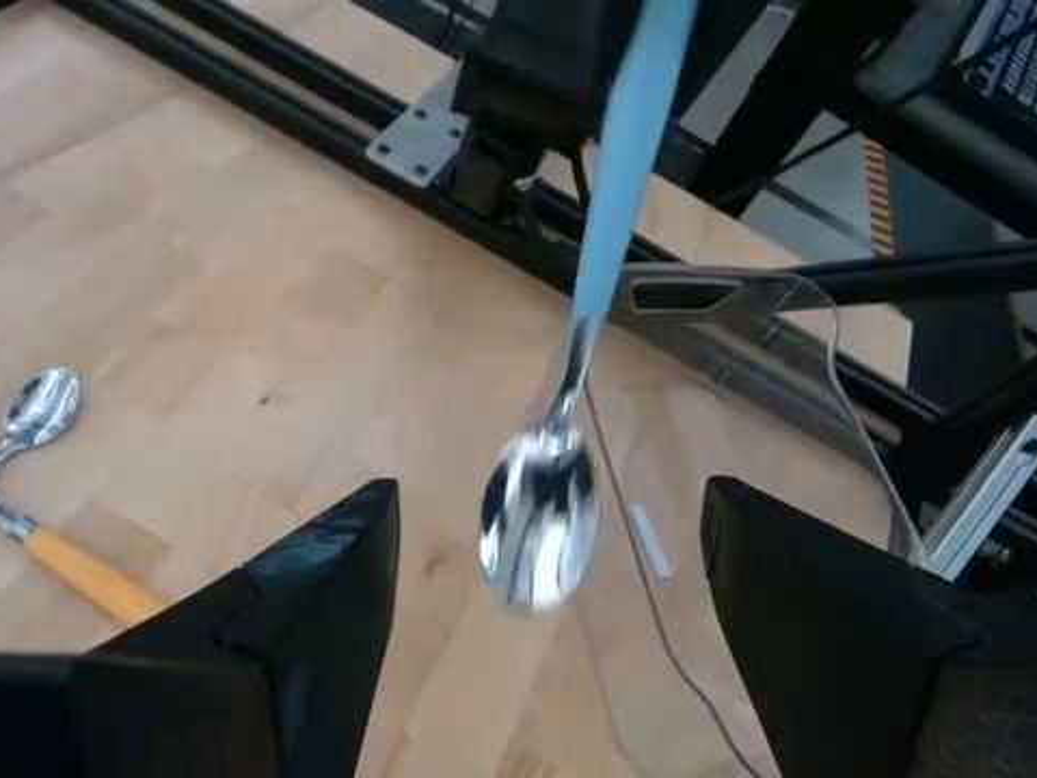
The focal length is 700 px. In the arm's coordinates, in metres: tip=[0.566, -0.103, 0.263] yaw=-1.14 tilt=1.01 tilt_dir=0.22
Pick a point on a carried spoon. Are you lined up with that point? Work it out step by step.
Carried spoon: pixel (543, 508)
Spot straight below the gripper: (321, 760)
Error right in the image ≈ 0.018 m
Error up in the image ≈ 0.023 m
Image right, in the arm's axes = (cos(yaw), sin(yaw)) = (cos(-1.14), sin(-1.14)) = (0.418, -0.909)
Image up, in the arm's axes = (-sin(yaw), cos(yaw)) = (0.909, 0.418)
Move = error right * image right + error up * image up = 0.018 * (0.418, -0.909) + 0.023 * (0.909, 0.418) = (0.028, -0.007) m
Goal = tip + move = (0.566, -0.103) + (0.028, -0.007) = (0.594, -0.110) m
Distance to move = sqrt(0.028^2 + (-0.007)^2) = 0.029 m
Lined up (within 0.02 m)? 0.029 >= 0.02, so no
